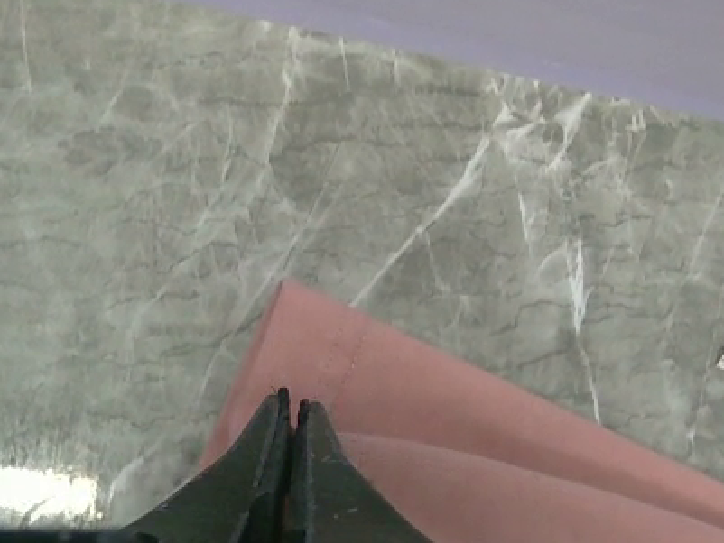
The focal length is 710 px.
### Find the distance between the spot at [266, 213] and the pink cloth at [528, 507]. Use cm. No need to be exact. Just the number.
12

### From the camera's point of view, which is nearer: the spot at [114, 188] or the spot at [340, 504]?
spot at [340, 504]

### Say the depth of the pink cloth at [528, 507]. Use cm. No need to be exact. Just the number.
21

### depth from camera for the spot at [473, 100]
Use cm. No need to be exact. Just the number.
25

